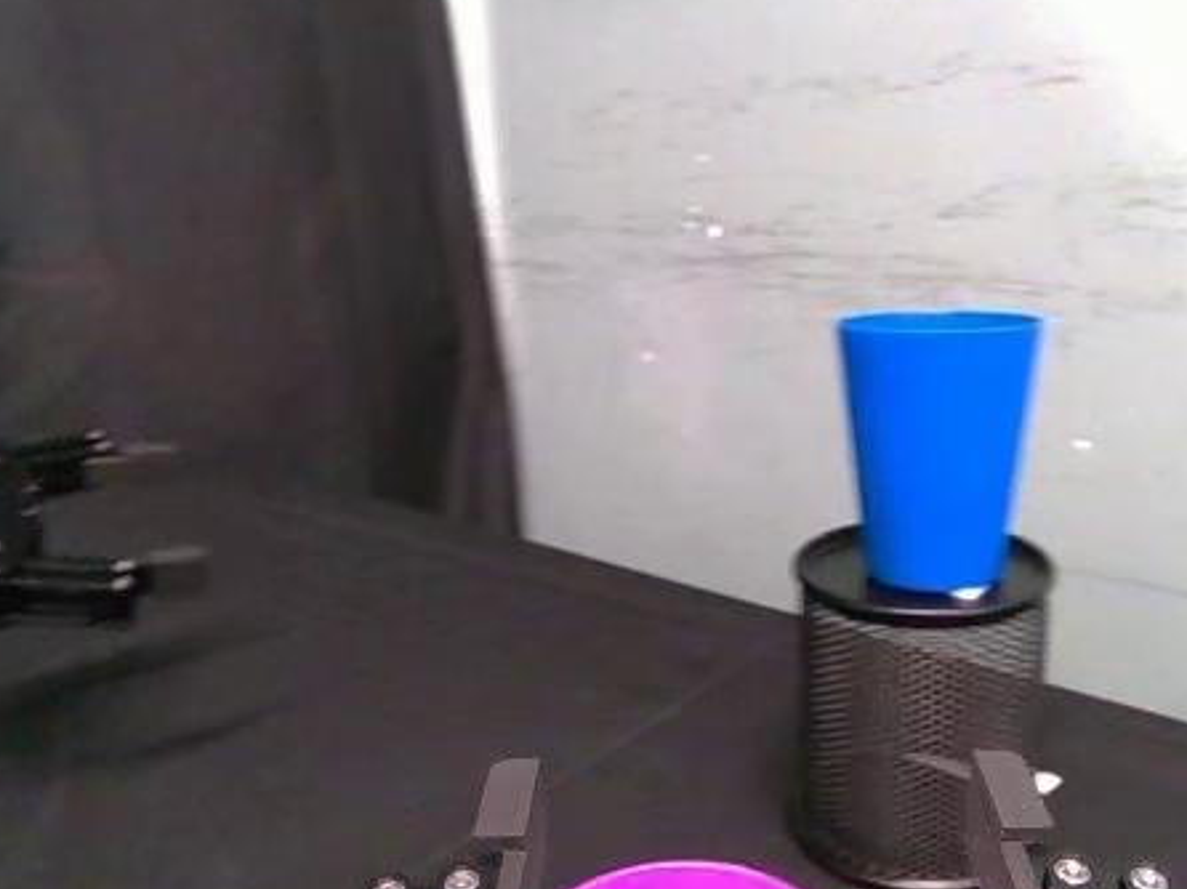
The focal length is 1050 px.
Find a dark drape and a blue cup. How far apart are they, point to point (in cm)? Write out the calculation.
Dark drape: pixel (153, 195), depth ~ 84.5 cm
Blue cup: pixel (938, 381), depth ~ 30.1 cm
Difference in the image plane ~ 53.6 cm
Depth difference = 84.5 - 30.1 = 54.4 cm
Total distance = sqrt(difference in the image plane**2 + depth difference**2) = sqrt(53.6**2 + 54.4**2) = 76.4 cm
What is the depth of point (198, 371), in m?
0.885
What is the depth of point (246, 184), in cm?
89.3
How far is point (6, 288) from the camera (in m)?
0.787
